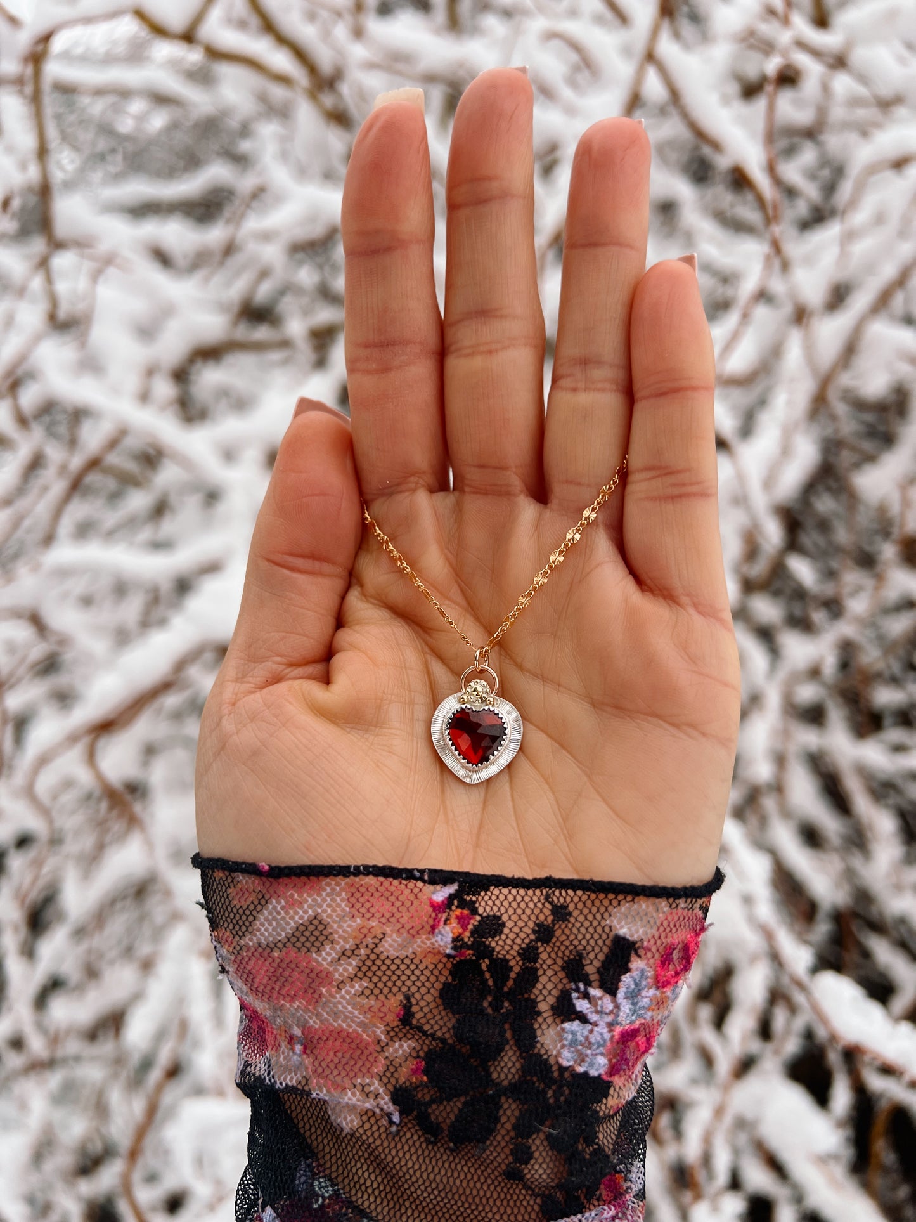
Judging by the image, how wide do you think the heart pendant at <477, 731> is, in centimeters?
1.8 cm

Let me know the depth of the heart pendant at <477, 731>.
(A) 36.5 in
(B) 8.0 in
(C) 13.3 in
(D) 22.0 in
B

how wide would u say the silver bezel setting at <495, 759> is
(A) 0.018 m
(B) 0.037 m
A

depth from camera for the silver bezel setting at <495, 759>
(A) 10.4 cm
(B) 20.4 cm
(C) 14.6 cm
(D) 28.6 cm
B

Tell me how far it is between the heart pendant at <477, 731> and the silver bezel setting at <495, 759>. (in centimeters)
0.7 cm

